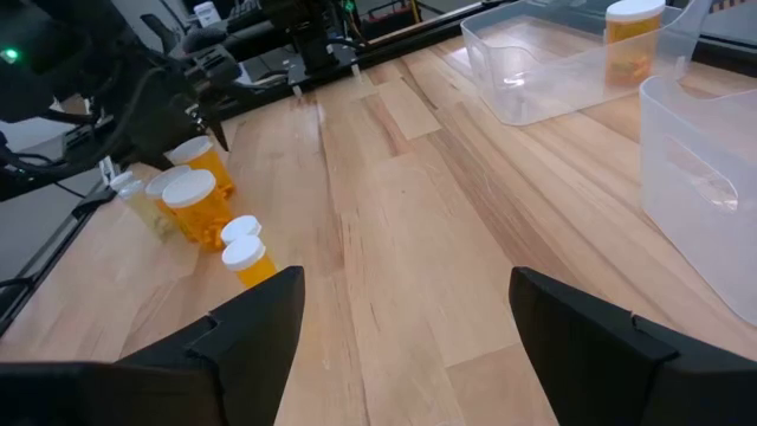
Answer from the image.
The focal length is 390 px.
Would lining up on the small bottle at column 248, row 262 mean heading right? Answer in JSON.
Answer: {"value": false}
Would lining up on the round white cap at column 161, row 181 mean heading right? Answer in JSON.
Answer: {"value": false}
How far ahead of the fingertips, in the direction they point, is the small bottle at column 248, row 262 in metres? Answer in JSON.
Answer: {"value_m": 0.119}
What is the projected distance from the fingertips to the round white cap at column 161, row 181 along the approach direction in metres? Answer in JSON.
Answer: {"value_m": 0.250}
